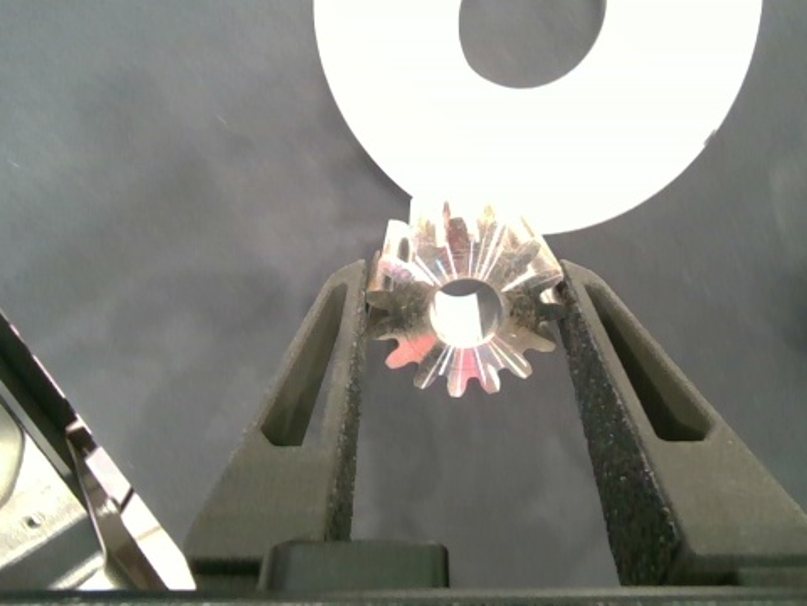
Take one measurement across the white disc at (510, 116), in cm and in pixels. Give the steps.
Actual size ≈ 12.4 cm
Edges: (345, 116), (723, 116)
Size in the image = 723 - 345 = 378 px
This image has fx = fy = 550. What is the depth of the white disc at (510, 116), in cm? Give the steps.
Depth = focal length · actual size / size in the image = 550 · 12.4 / 378 = 18.0 cm
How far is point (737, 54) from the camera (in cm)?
17.1
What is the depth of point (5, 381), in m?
0.304
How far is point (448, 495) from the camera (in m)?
0.223
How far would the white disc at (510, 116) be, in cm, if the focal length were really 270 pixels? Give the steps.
Depth = focal length · actual size / size in the image = 270 · 12.4 / 378 = 8.9 cm
